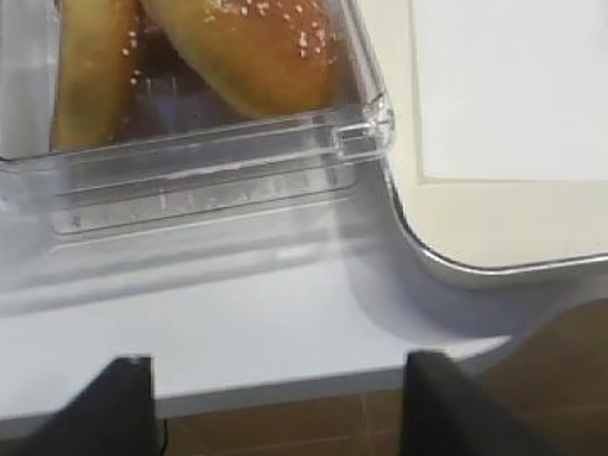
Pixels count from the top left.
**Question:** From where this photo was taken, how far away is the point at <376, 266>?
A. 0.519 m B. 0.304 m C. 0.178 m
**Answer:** B.

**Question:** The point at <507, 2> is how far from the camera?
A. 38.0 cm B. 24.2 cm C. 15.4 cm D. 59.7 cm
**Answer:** A.

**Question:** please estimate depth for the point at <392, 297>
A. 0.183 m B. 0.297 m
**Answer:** B.

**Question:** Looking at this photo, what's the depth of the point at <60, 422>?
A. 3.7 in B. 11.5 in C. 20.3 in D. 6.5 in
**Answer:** A.

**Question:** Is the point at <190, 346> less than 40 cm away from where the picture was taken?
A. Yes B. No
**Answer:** A.

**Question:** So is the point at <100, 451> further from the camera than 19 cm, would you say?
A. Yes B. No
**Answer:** B.

